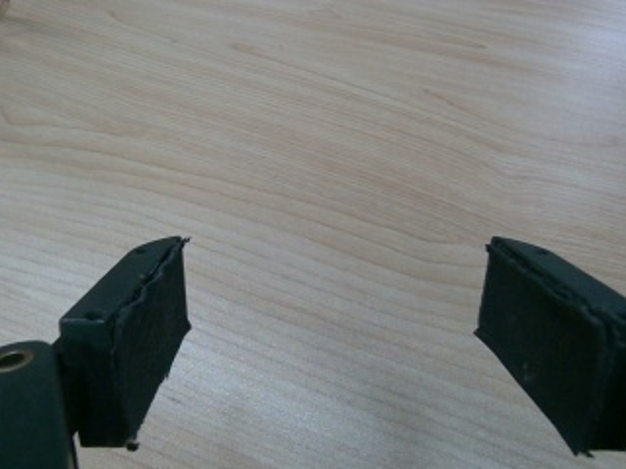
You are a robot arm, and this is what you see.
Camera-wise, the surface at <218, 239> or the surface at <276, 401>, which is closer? Closer: the surface at <276, 401>
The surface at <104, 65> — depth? About 239 millimeters.
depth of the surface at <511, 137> It's 215 millimeters away.
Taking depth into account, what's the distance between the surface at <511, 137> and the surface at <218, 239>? Somewhere around 153 millimeters.
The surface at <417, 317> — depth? Roughly 156 millimeters from the viewpoint.
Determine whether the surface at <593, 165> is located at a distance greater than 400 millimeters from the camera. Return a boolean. false
